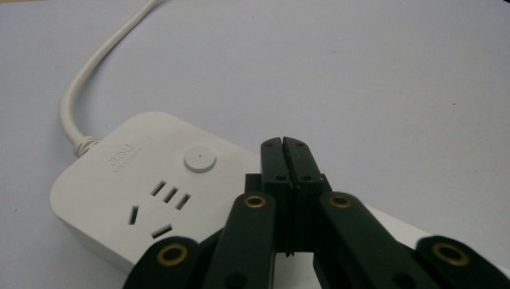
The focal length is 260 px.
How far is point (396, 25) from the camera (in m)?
0.327
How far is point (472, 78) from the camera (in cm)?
26.5
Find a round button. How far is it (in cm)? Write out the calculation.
Pixel: (201, 157)
Edge pixels: (184, 159), (215, 159)
Size in pixels = 215 - 184 = 31 px
Real size ≈ 1.4 cm
Distance from the camera = focal length · real size / size in pixels = 260 · 1.4 / 31 = 11.7 cm
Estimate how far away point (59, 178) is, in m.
0.108
